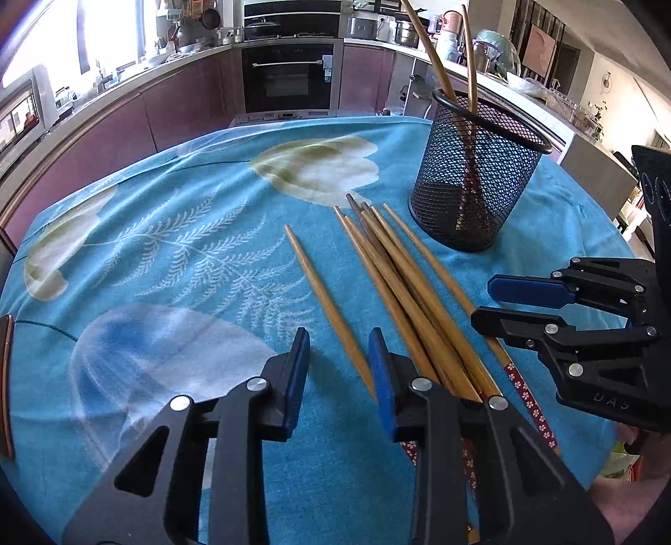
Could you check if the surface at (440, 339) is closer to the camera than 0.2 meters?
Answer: yes
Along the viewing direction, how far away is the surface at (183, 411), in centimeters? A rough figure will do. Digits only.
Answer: 6
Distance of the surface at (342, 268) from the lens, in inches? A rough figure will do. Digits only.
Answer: 6
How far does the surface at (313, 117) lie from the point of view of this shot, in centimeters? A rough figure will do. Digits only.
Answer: 208
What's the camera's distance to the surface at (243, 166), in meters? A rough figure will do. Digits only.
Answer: 0.22
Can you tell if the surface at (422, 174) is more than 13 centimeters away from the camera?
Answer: yes
